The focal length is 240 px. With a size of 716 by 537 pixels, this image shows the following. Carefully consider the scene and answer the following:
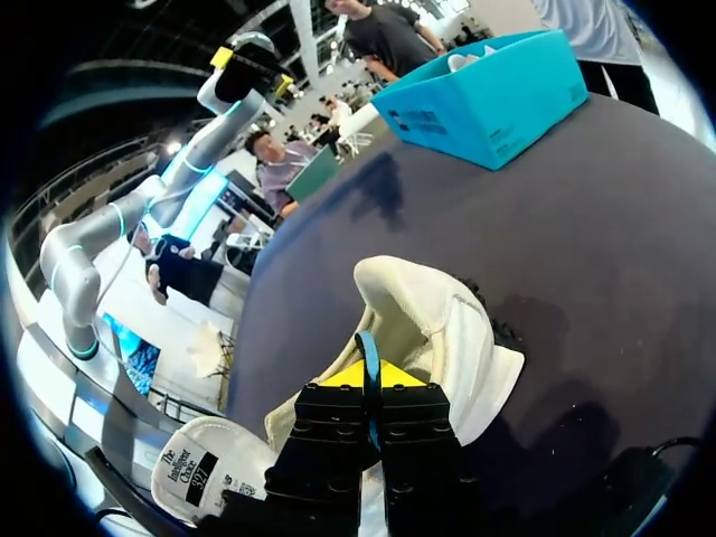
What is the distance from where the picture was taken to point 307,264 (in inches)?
18.13

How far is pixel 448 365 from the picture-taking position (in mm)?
90

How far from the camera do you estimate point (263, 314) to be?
0.478 m

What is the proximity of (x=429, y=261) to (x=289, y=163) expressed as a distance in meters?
1.631

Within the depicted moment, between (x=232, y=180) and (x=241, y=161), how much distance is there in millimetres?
780

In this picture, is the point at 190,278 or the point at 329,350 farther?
the point at 190,278

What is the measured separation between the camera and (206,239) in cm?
335.5

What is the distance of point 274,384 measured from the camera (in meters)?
0.307

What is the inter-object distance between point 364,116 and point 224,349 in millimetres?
2669

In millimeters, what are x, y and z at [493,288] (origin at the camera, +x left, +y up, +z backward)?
(-103, -11, -183)

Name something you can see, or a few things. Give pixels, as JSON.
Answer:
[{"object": "white tongue", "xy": [191, 476]}, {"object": "insole", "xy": [366, 350]}]

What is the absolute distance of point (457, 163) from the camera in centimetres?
32.0

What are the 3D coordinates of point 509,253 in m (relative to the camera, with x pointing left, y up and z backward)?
(-0.124, 0.020, -0.189)

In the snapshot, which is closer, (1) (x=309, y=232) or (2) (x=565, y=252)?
(2) (x=565, y=252)

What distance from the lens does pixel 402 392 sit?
82mm

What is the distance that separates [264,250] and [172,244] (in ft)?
4.092

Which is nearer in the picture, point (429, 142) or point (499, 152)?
point (499, 152)

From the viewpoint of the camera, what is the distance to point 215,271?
1500 mm
